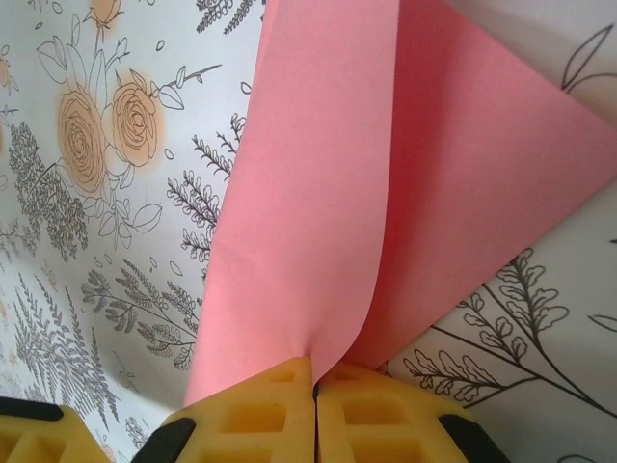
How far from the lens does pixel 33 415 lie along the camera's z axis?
0.122 metres

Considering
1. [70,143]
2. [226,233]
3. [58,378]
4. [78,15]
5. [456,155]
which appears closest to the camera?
[456,155]

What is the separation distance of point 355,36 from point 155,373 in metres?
0.141

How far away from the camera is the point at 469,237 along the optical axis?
6.4 centimetres

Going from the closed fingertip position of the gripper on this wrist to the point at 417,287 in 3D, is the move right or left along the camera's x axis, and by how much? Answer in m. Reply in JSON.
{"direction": "right", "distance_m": 0.019}

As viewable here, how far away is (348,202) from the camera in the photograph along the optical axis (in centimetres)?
7.5

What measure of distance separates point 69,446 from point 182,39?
4.99 inches

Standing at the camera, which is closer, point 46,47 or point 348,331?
point 348,331

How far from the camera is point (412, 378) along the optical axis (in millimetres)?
78

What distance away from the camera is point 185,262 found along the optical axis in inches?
4.70

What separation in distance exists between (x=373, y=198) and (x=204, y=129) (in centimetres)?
5.4

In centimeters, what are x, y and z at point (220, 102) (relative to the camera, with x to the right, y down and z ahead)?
(-2.3, -3.3, 9.5)

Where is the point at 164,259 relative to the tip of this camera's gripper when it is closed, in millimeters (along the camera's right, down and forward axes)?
(-51, -26, 33)

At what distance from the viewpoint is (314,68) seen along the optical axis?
0.072 meters

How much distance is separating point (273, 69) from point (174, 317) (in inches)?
3.61

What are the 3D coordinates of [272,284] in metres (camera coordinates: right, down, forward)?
(-0.009, 0.013, 0.091)

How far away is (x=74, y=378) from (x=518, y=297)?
9.30 inches

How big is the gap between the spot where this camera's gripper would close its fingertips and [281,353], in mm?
10

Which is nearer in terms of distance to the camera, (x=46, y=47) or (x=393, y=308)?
(x=393, y=308)

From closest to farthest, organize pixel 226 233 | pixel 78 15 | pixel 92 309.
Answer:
pixel 226 233, pixel 78 15, pixel 92 309

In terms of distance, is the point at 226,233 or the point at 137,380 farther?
the point at 137,380

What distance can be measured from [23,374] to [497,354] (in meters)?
0.342

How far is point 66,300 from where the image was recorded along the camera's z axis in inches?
7.57

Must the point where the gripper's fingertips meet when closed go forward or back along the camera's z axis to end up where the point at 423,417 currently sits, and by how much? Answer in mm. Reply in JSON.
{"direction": "back", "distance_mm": 31}

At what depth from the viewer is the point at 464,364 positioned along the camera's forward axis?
2.79 inches

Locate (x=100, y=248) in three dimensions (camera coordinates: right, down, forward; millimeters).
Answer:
(-87, 7, 154)

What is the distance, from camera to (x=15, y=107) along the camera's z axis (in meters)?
0.178
